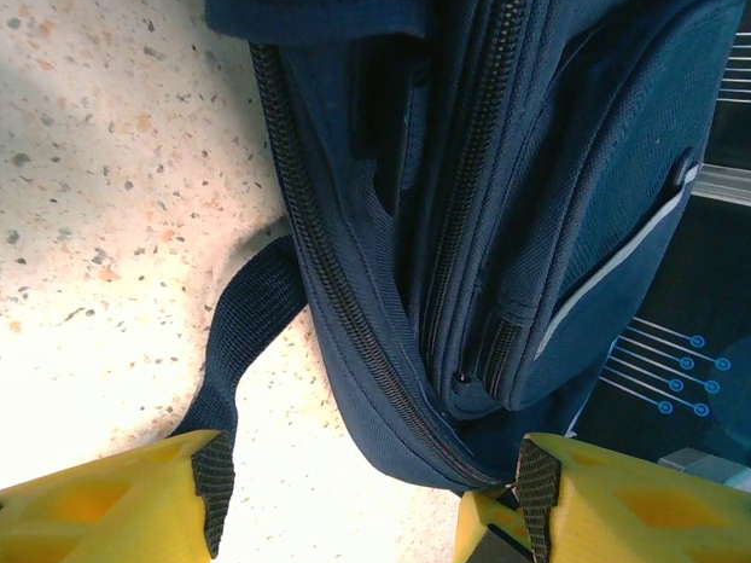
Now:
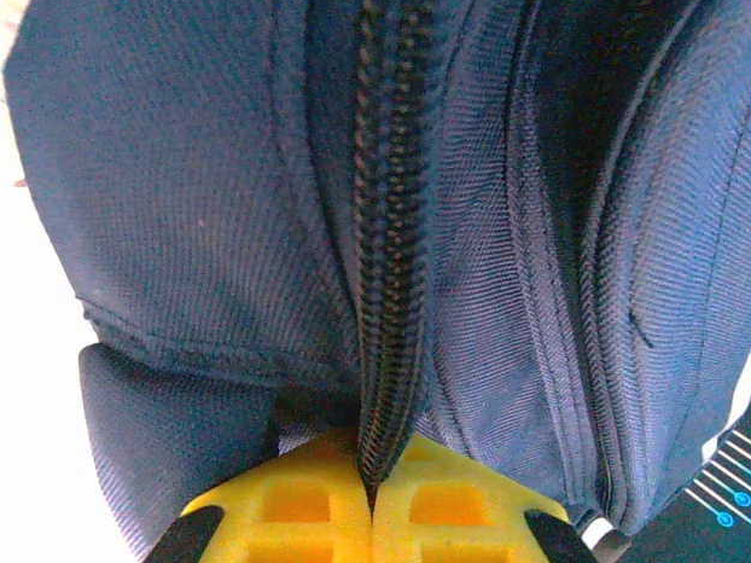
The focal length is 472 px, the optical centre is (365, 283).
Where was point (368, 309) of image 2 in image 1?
moved
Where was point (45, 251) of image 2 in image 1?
out of view
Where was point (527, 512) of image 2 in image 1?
on the gripper
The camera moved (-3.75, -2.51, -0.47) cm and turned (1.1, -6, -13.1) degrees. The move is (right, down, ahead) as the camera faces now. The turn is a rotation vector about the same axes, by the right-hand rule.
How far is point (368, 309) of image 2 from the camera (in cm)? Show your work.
In image 1: it moved, so can't triangulate
Estimated depth ≈ 6.6 cm
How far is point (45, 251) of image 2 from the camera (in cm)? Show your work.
In image 1: out of view, so can't triangulate
Estimated depth ≈ 9.1 cm
